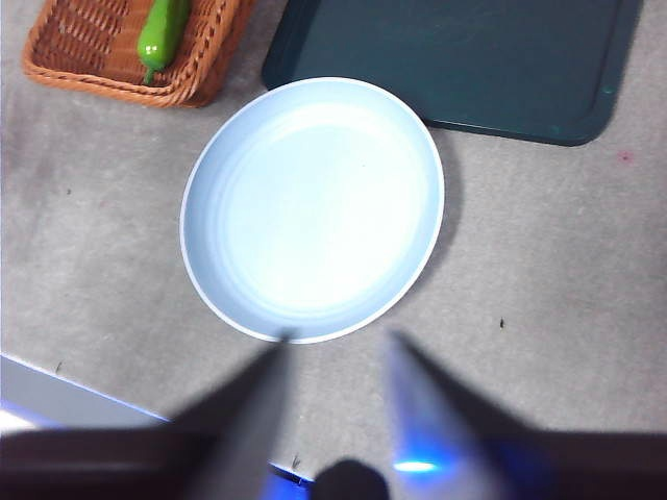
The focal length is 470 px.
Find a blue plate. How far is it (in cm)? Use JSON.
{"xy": [314, 208], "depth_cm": 36.0}
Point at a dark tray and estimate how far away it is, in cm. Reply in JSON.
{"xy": [459, 63], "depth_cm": 35.2}
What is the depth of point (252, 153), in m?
0.39
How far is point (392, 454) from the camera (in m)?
0.30
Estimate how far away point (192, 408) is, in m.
0.09
